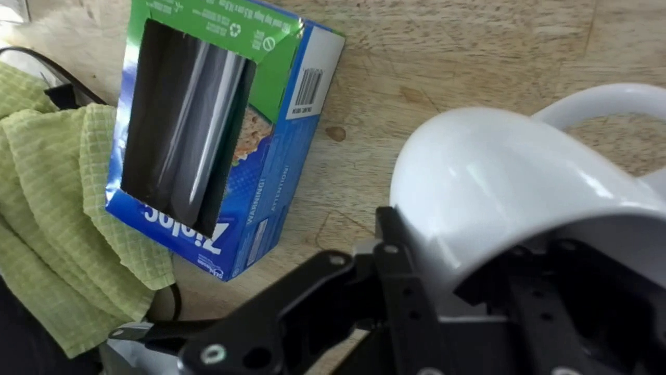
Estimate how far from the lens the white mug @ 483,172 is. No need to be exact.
13 centimetres, roughly.

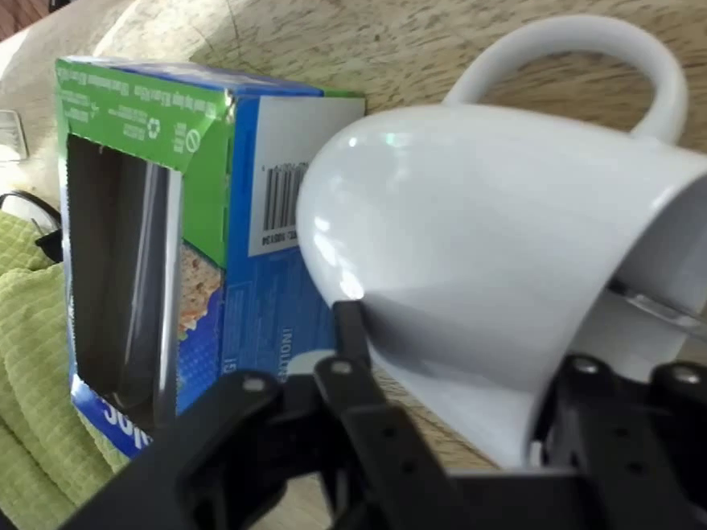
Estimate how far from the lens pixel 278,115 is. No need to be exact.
22 centimetres, roughly.

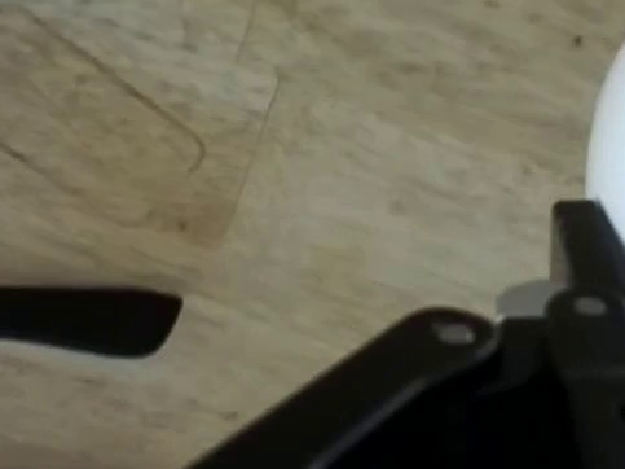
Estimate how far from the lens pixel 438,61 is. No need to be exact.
28 centimetres, roughly.

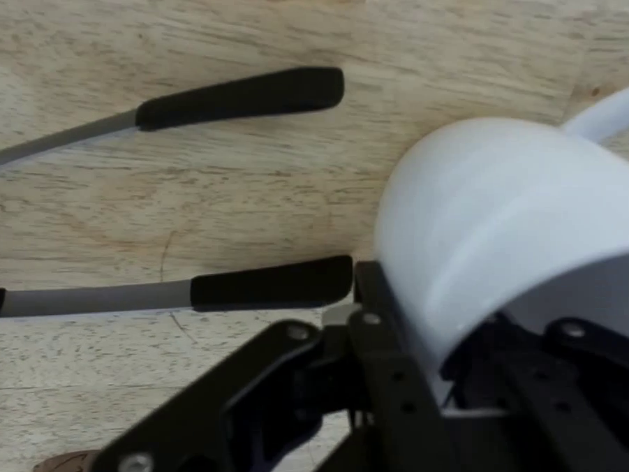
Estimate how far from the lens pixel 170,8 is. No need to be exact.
17 centimetres, roughly.

